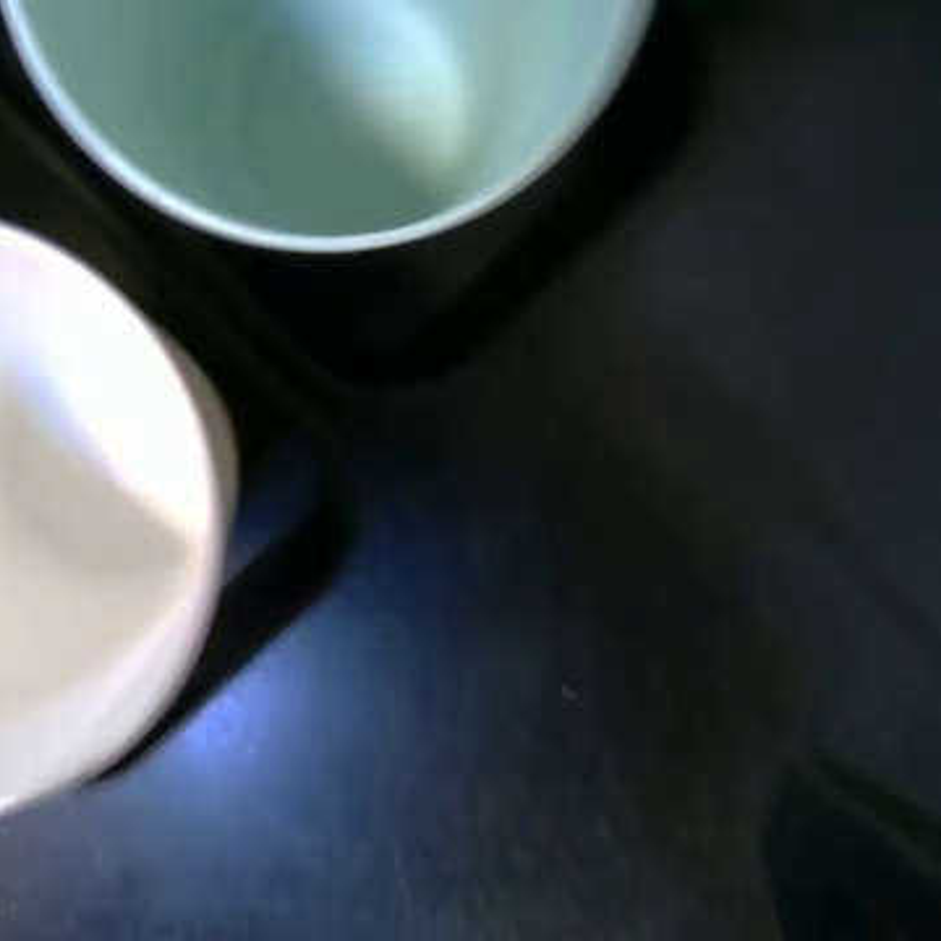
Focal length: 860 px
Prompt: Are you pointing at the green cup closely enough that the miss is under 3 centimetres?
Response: no

